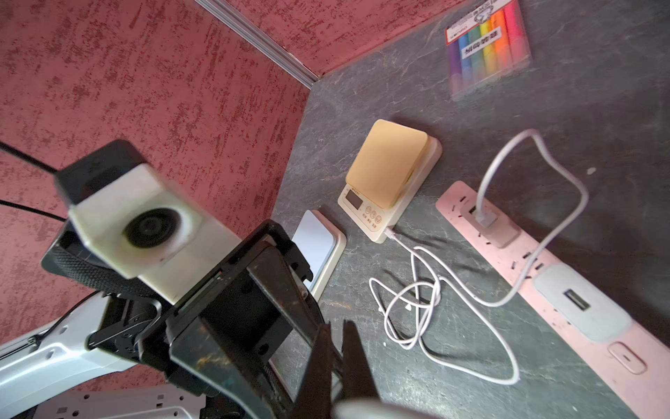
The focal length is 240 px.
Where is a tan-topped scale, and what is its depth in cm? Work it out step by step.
Location: (388, 170)
Edges: (354, 221), (414, 129)
Span in the image = √((414 - 354)² + (221 - 129)²) = 110 px
Actual span ≈ 17.5 cm
Depth = focal length · actual span / span in the image = 240 · 17.5 / 110 = 38.2 cm
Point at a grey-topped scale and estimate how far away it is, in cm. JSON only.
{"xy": [317, 243], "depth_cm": 46.8}
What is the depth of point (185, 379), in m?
0.14
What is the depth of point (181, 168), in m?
0.62
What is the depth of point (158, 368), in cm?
13.0
